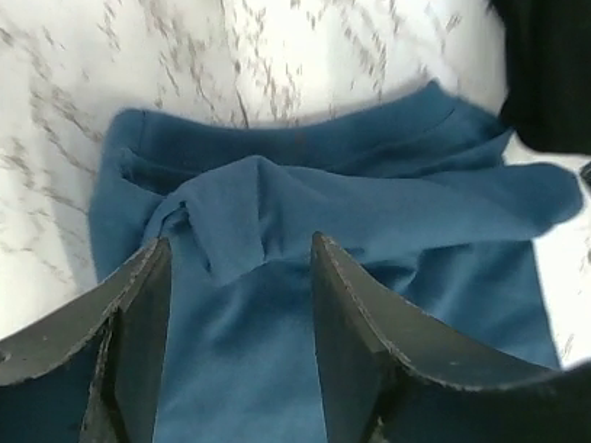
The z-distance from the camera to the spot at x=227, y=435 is 21.9 cm.
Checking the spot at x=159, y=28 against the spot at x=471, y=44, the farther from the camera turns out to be the spot at x=471, y=44.
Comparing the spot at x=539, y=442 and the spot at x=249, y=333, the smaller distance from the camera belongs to the spot at x=539, y=442.
